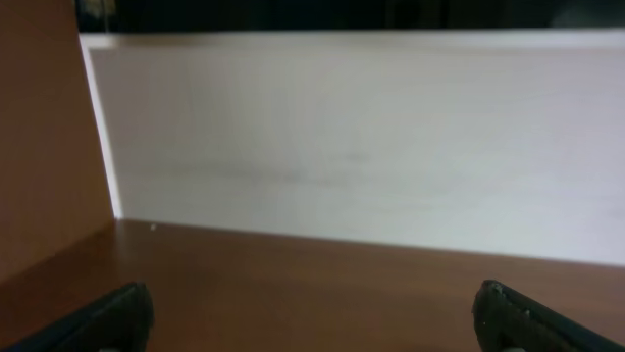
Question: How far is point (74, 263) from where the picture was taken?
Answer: 566 mm

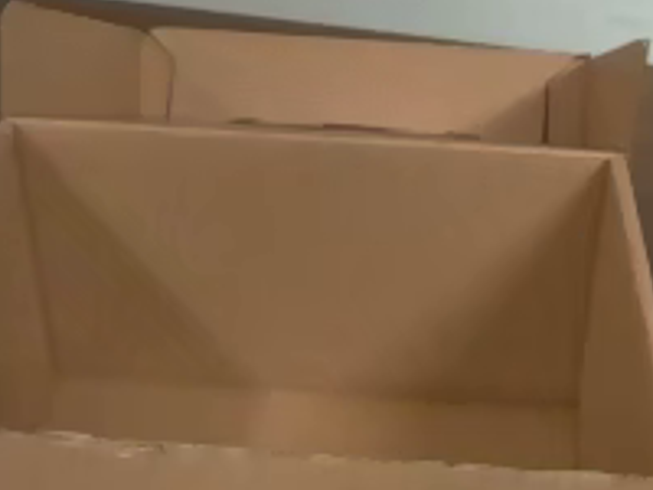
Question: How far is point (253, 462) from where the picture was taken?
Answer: 216 mm

